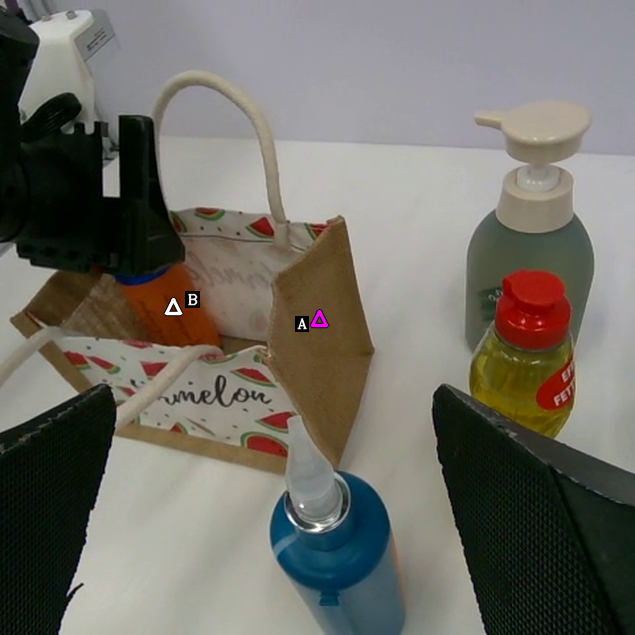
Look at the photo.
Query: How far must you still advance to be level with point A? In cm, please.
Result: around 16.8 cm
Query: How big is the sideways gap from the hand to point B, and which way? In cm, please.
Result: 8.8 cm left
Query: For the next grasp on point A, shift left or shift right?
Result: right
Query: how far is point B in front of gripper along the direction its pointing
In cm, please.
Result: around 20.8 cm
